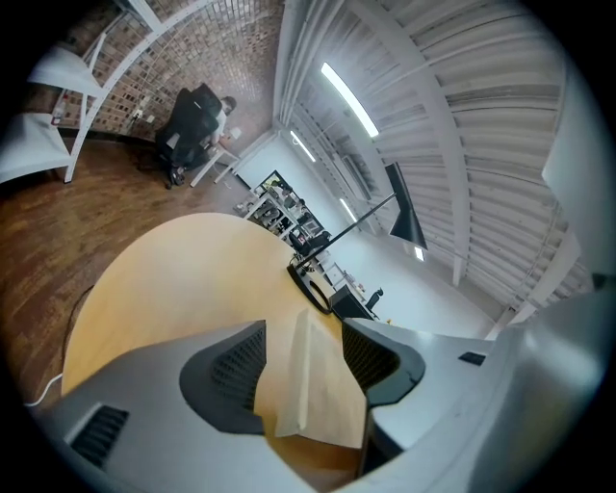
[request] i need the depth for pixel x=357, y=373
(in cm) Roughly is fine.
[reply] 8cm
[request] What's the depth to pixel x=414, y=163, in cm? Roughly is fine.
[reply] 202cm
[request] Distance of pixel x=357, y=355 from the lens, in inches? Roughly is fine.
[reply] 3in
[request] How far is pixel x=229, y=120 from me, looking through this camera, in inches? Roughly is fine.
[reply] 91in
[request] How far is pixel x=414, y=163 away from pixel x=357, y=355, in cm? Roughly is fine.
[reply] 307cm
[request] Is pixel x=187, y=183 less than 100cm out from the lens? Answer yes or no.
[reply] no
